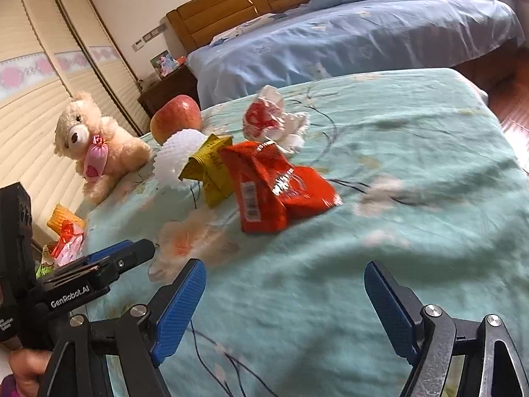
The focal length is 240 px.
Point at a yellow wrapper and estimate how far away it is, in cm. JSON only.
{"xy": [210, 168], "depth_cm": 22.1}
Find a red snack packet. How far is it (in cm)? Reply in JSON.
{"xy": [274, 185], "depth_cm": 17.5}
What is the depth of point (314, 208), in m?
0.174
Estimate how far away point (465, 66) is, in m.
0.619
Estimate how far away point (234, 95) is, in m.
0.458
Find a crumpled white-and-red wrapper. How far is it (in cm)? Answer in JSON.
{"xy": [268, 115], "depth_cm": 20.3}
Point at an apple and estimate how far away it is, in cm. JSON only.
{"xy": [175, 117], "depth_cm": 32.4}
